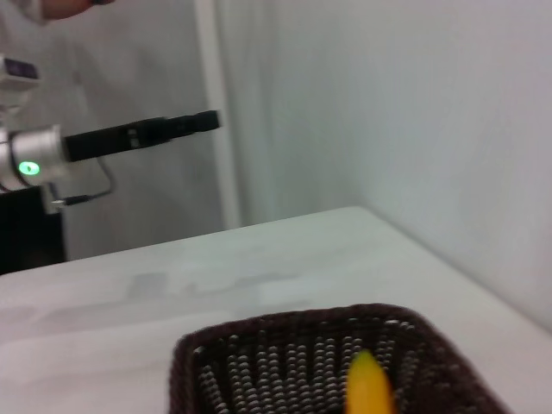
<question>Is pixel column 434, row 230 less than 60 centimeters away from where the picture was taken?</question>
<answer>No.</answer>
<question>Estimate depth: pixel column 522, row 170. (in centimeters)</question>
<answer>54.7 centimeters.</answer>
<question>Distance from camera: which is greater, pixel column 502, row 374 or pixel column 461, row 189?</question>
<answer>Pixel column 461, row 189.</answer>
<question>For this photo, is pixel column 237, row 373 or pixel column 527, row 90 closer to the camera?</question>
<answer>Pixel column 237, row 373.</answer>
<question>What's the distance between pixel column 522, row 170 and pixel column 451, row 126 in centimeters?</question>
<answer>12.1 centimeters.</answer>
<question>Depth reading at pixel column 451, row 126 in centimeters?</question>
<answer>64.3 centimeters.</answer>
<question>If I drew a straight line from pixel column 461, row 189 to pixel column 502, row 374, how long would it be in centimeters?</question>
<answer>23.6 centimeters.</answer>
